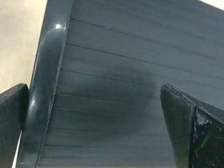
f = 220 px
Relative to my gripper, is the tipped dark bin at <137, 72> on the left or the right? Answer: right
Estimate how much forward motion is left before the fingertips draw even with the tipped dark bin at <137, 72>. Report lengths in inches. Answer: 0.9
